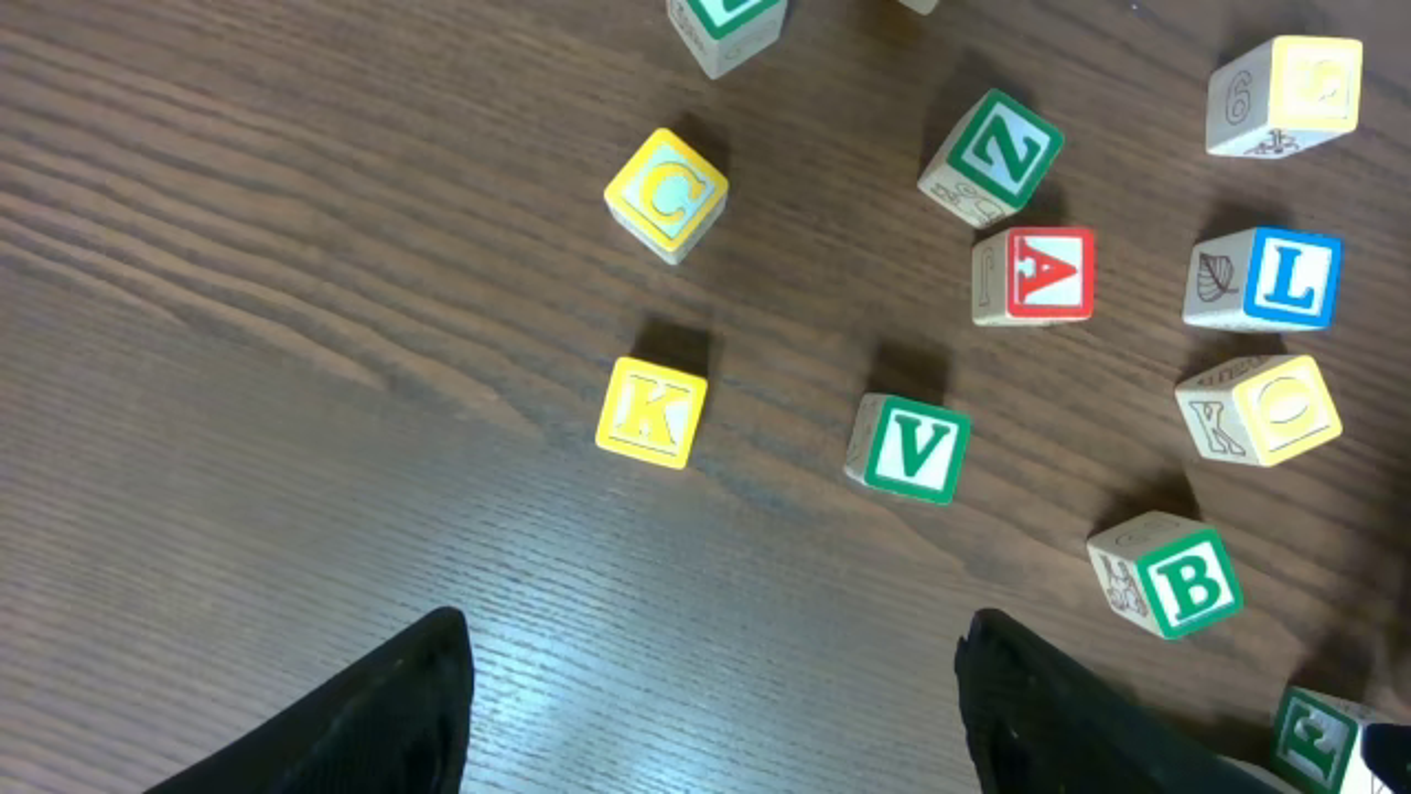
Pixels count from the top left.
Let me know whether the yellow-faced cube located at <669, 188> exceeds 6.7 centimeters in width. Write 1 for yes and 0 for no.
0

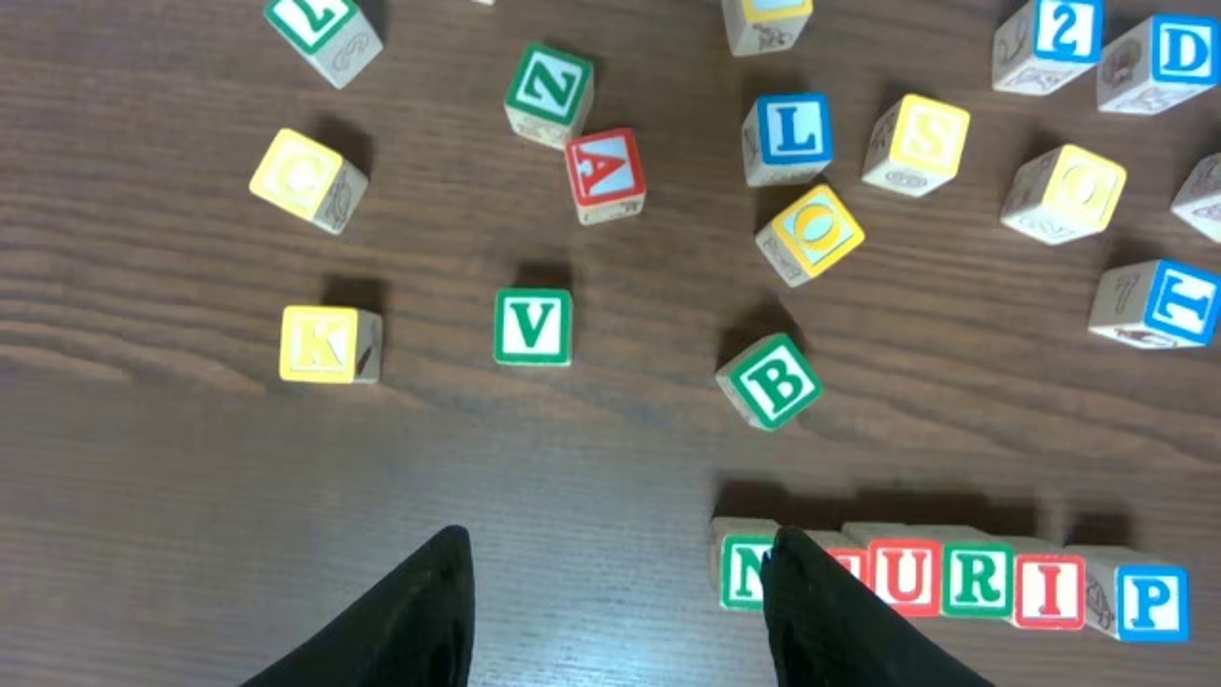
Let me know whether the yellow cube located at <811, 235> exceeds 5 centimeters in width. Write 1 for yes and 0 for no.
0

